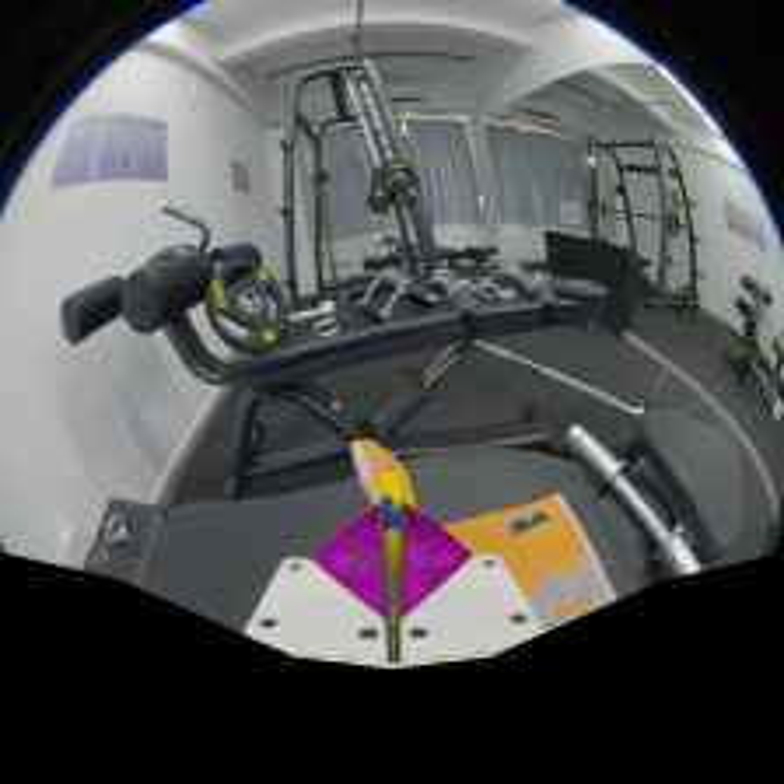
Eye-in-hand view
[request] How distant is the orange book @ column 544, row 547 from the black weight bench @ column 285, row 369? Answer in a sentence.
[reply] The vector from the black weight bench @ column 285, row 369 to the orange book @ column 544, row 547 has a length of 25.8 in.
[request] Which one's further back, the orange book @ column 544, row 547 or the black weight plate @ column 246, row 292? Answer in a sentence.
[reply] As for the orange book @ column 544, row 547 and the black weight plate @ column 246, row 292, the farther away is the black weight plate.
